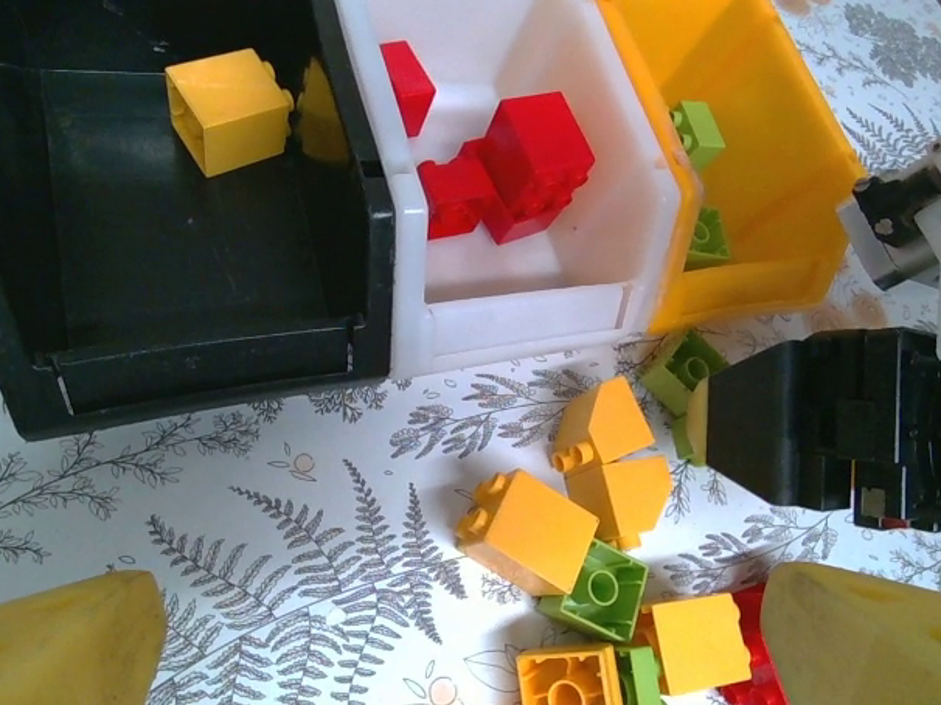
Prompt: To close the horizontal gap between the green brick @ (x=603, y=604) and the gripper by moving only the green brick @ (x=603, y=604), should it be shifted left or right?
Response: left

Prompt: Suppose you stand behind the camera facing the same way. Which shoulder, right or left, is the black bin @ (x=140, y=288) closer to?
Response: left

Prompt: Should the gripper head right in the camera's view if it wants to get sideways closer to the green brick @ (x=603, y=604)?
Response: yes

